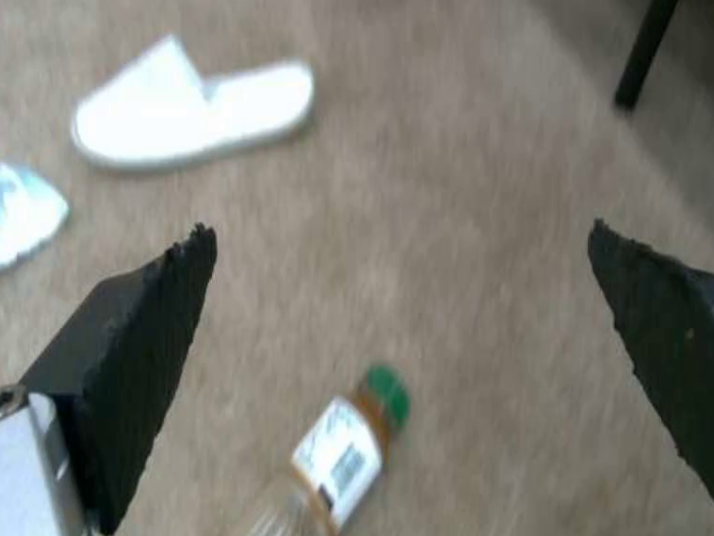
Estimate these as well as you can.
> Compared to the surface at (x=289, y=365), how much farther from the lens is the surface at (x=34, y=8)?
approx. 10.3in
> Distance between the surface at (x=179, y=521) and the surface at (x=581, y=179) please
approx. 18.2in
> camera to the surface at (x=581, y=179) distance pls
approx. 19.7in
> How far is the surface at (x=644, y=418) located from the surface at (x=289, y=365)?
approx. 11.8in
